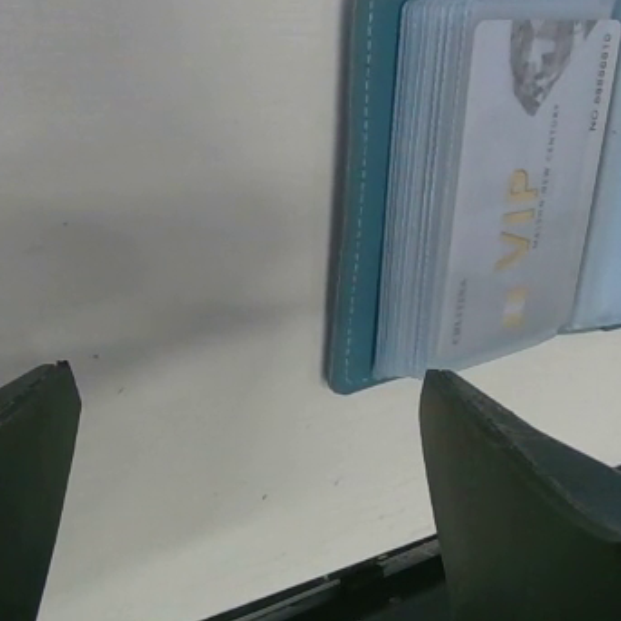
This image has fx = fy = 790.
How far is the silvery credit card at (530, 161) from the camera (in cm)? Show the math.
True size ≈ 9.0 cm
Opposite edges: (507, 349), (550, 4)
Size in pixels = √((550 − 507)² + (349 − 4)²) = 348 px
Depth = focal length × true size ÷ size in pixels = 790 × 9.0 ÷ 348 = 20.4 cm
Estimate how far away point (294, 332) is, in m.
0.201
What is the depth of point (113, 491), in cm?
19.2
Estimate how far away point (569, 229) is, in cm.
21.6
